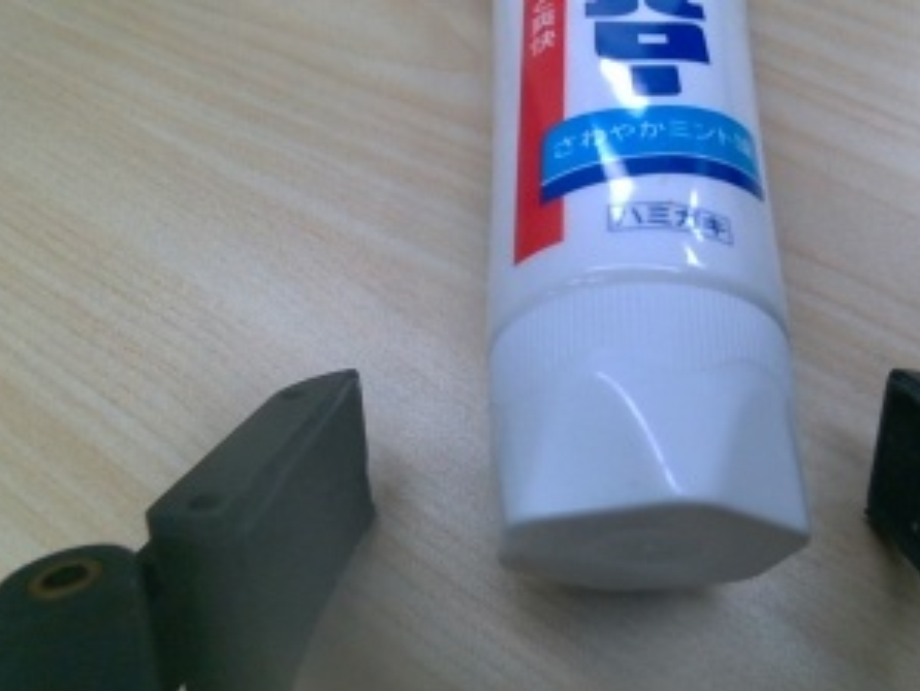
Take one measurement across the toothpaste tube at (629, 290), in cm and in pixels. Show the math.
Real size ~ 4.0 cm
Edges: (488, 303), (782, 278)
Size in the image = sqrt((782 - 488)**2 + (303 - 278)**2) = 295 px
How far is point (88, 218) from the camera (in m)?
0.13
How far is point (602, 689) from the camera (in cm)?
9.7
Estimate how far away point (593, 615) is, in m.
0.10
